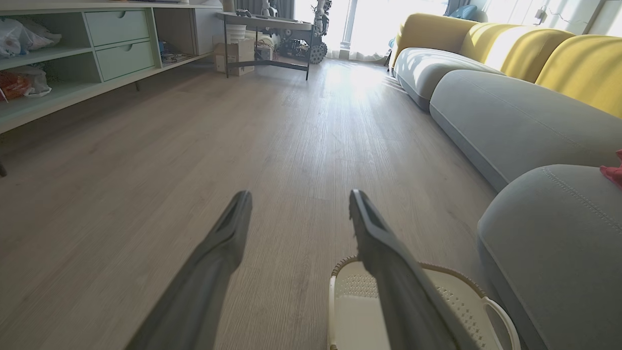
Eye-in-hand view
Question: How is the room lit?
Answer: Bright daylight from the far windows

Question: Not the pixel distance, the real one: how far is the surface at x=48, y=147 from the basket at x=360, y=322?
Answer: 53.6 in

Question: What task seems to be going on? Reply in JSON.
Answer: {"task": "reaching for or carrying a basket in a living room"}

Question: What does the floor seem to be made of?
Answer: Wood or wood-look planks

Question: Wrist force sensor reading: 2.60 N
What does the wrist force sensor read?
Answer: The wrist force sensor reads 2.60 N.

